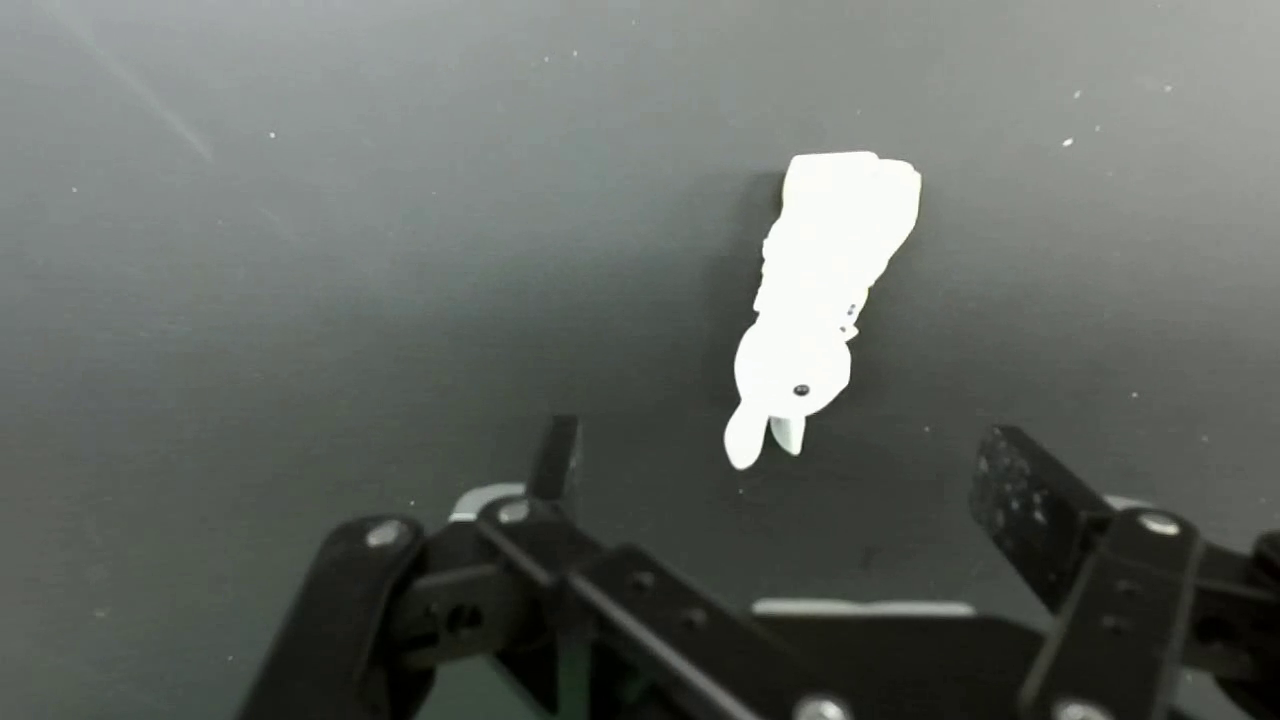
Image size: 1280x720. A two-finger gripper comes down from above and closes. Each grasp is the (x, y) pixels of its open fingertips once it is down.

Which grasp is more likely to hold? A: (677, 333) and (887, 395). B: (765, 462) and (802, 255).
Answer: A

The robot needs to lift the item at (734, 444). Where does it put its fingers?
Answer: [[715, 302], [884, 341]]

